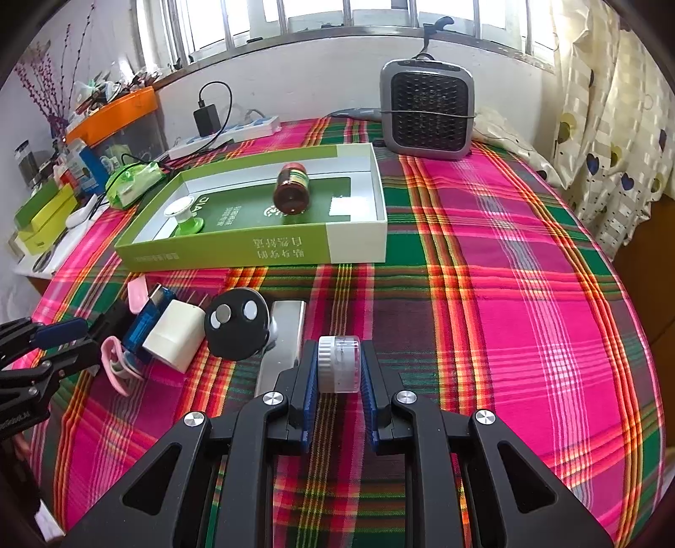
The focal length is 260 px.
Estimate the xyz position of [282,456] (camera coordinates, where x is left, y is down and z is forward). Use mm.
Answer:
(26, 83, 102)

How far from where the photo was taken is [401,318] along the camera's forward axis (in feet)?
0.483

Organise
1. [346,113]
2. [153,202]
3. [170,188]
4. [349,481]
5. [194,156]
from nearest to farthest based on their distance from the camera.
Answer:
[349,481] → [153,202] → [170,188] → [194,156] → [346,113]

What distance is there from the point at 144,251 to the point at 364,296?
0.600 ft

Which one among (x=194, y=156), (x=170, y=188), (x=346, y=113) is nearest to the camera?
(x=170, y=188)

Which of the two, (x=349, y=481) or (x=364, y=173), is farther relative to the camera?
(x=364, y=173)

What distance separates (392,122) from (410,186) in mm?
97

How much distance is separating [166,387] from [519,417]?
0.667ft

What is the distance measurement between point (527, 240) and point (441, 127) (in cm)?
17.0

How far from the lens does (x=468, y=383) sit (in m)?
0.116

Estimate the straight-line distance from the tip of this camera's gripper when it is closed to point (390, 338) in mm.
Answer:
32

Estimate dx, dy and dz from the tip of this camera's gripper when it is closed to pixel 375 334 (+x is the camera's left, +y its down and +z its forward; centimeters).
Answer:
(-2.1, -0.8, 1.3)

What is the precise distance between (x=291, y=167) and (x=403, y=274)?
0.145 m

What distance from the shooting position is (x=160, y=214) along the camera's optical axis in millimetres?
239

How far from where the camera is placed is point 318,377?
0.106 metres

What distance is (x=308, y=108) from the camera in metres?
0.488

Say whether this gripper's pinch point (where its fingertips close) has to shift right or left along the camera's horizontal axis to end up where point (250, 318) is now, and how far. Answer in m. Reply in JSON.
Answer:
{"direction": "left", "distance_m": 0.047}

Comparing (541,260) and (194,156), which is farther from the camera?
(194,156)

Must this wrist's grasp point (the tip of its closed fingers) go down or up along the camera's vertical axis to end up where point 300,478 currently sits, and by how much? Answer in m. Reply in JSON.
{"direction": "down", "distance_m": 0.054}

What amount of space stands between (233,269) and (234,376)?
0.087 meters

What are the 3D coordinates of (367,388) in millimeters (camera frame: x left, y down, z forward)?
(-11, 37, 85)

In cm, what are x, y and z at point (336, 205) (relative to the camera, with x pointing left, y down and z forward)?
(-0.1, -6.9, 22.7)

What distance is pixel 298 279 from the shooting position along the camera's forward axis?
17.4 cm

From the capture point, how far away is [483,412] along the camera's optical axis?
0.066 metres

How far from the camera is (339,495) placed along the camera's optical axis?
8.7 cm

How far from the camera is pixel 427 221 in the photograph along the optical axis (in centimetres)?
20.5

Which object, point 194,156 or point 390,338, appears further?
point 194,156
